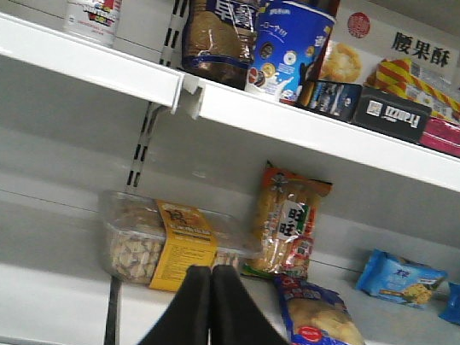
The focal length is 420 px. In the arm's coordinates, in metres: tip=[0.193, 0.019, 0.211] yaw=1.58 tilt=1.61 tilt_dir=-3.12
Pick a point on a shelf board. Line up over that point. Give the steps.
Shelf board: at (25, 300)
Going straight down, the gripper lands: below the image
Error right in the image: about -0.138 m
Error up in the image: about 0.318 m
Image right, in the arm's axes = (cos(yaw), sin(yaw)) = (cos(1.58), sin(1.58)) = (-0.009, 1.000)
Image up, in the arm's axes = (-sin(yaw), cos(yaw)) = (-1.000, -0.009)
Move = error right * image right + error up * image up = -0.138 * (-0.009, 1.000) + 0.318 * (-1.000, -0.009) = (-0.317, -0.141) m
New position = tip + move = (0.193, 0.019) + (-0.317, -0.141) = (-0.124, -0.122) m
Length of the move = sqrt((-0.317)^2 + (-0.141)^2) = 0.347 m
Lined up already (within 0.02 m)? 0.347 >= 0.02, so no
